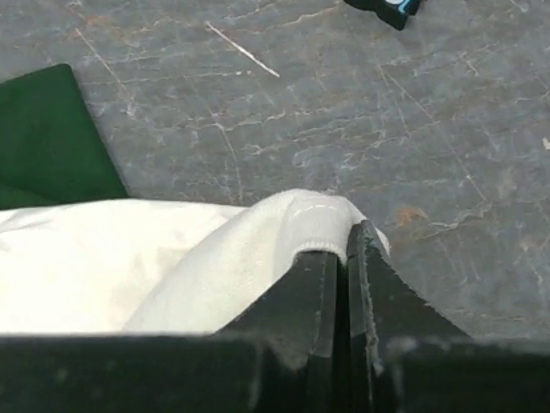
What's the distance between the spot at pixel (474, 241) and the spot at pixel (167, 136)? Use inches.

8

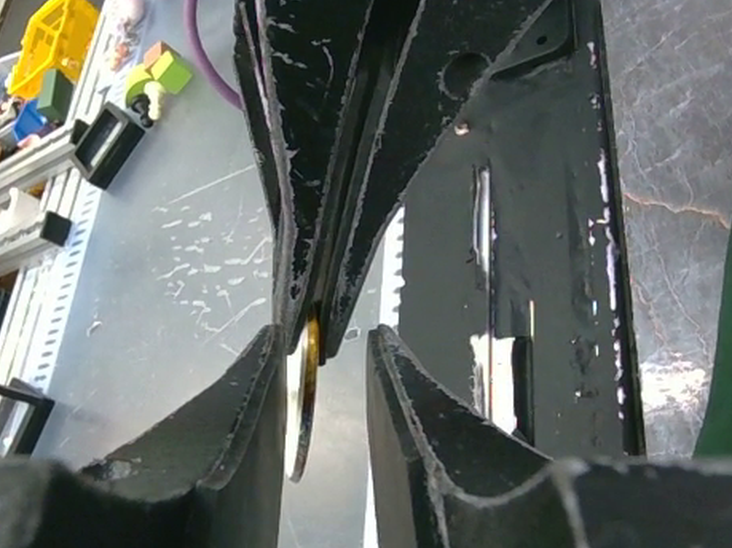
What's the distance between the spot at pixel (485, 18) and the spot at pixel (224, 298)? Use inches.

15

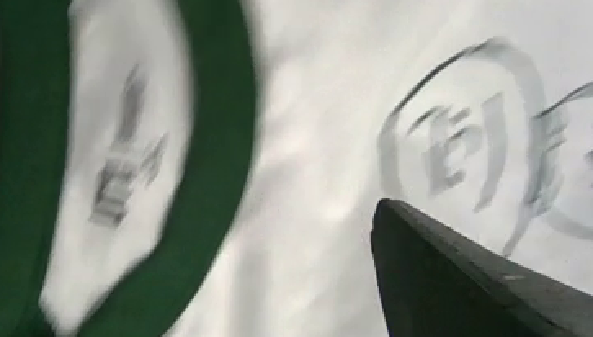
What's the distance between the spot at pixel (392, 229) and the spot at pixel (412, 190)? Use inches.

6

